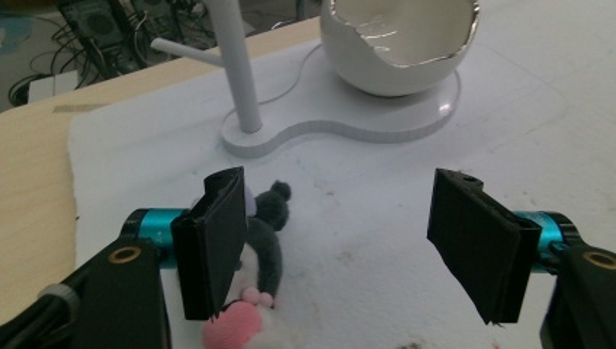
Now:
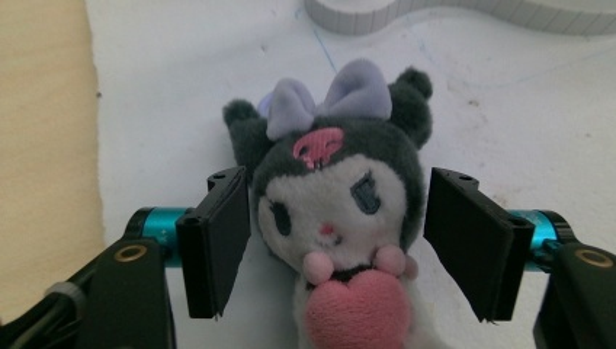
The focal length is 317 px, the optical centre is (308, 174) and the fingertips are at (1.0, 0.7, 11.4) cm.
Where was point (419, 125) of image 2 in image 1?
[276, 217]
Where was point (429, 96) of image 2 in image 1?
[288, 197]
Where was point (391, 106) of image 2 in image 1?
[256, 208]
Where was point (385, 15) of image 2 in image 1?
[272, 144]
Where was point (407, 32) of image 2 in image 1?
[289, 152]
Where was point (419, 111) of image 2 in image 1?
[277, 208]
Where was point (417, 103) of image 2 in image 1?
[277, 203]
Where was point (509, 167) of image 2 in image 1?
[353, 233]
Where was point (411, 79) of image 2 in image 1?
[276, 187]
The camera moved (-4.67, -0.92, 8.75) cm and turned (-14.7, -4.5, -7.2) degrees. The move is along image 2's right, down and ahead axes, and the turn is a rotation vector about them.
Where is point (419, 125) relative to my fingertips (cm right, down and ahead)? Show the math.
In image 1: (276, 217)
Lens distortion: small
With the camera's turn undone = (276, 217) rotated by (14.7, 4.5, 7.2) degrees = (301, 133)
Shift in x = 301 - 419 = -118 px
Pixels from centre = 301 - 308 = -7 px
Depth = (focal length · move right - pixels from centre · move ahead) / shift = (317 · (-4.67) - (-7) · 8.75) / (-118) = (-1480.39 - (-61.25)) / (-118) = -1419.14 / (-118) = 12.0 cm
Right of the camera = (x - centre x) · depth / focal length = (419 - 308) · 12.0 / 317 = 4.2 cm
Down from the camera = (y - centre y) · depth / focal length = (125 - 174) · 12.0 / 317 = -1.9 cm
Offset = (right, down, depth) - fingertips = (4.2, -1.9, 12.0) - (1.0, 0.7, 11.4) = (3.2, -2.6, 0.6) cm
Is that point where the fingertips would close? no
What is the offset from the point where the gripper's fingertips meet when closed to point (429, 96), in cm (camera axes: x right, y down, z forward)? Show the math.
In image 1: (288, 197)
Lens distortion: small
With the camera's turn undone = (288, 197) rotated by (14.7, 4.5, 7.2) degrees = (315, 114)
Shift in x = 315 - 429 = -114 px
Pixels from centre = 315 - 308 = 7 px
Depth = (focal length · move right - pixels from centre · move ahead) / shift = (317 · (-4.67) - 7 · 8.75) / (-114) = (-1480.39 - 61.25) / (-114) = -1541.64 / (-114) = 13.5 cm
Right of the camera = (x - centre x) · depth / focal length = (429 - 308) · 13.5 / 317 = 5.2 cm
Down from the camera = (y - centre y) · depth / focal length = (96 - 174) · 13.5 / 317 = -3.3 cm
Offset = (right, down, depth) - fingertips = (5.2, -3.3, 13.5) - (1.0, 0.7, 11.4) = (4.2, -4.0, 2.1) cm
Is that point where the fingertips would close? no
